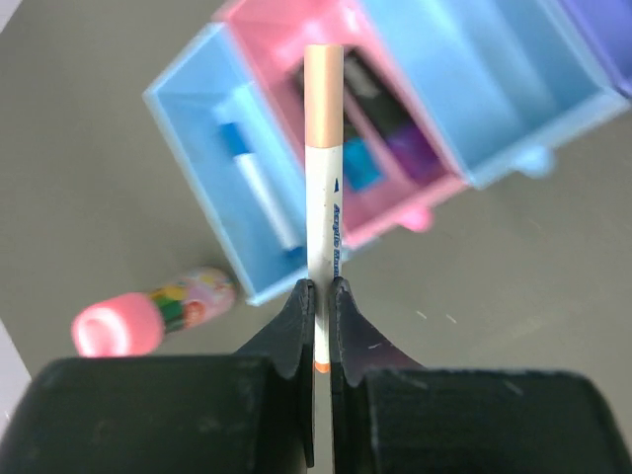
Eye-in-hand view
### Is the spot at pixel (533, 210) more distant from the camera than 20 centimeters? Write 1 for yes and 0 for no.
1

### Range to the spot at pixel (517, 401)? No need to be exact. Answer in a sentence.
The camera sees the spot at pixel (517, 401) at a depth of 3 centimeters.

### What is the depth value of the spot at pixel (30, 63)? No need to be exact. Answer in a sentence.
The z-distance from the camera to the spot at pixel (30, 63) is 40 centimeters.

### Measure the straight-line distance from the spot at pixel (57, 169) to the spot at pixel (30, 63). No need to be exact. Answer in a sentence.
Going straight from the spot at pixel (57, 169) to the spot at pixel (30, 63) covers 11 centimeters.

